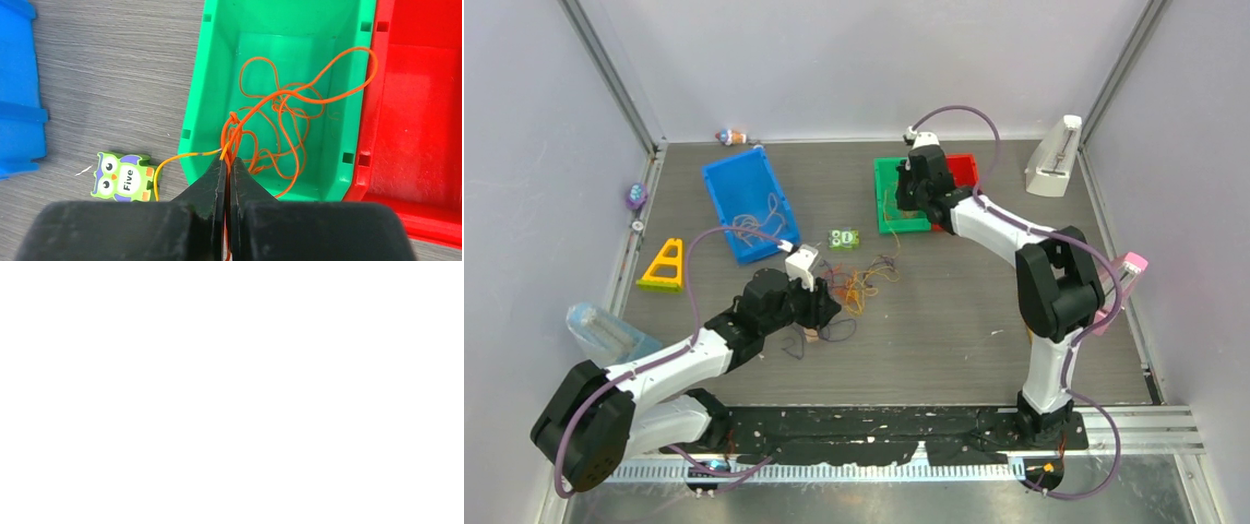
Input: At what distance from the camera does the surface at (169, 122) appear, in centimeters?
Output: 27.3 centimeters
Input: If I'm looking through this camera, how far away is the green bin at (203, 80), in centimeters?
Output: 18.6 centimeters
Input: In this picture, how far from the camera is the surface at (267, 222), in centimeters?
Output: 3.3 centimeters
